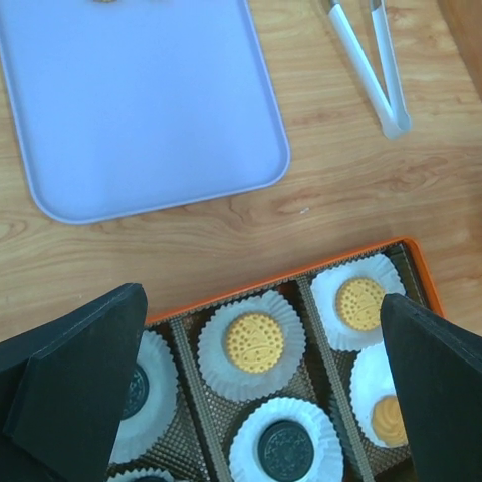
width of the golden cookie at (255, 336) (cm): 5
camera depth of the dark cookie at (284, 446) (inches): 14
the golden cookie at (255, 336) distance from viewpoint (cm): 36
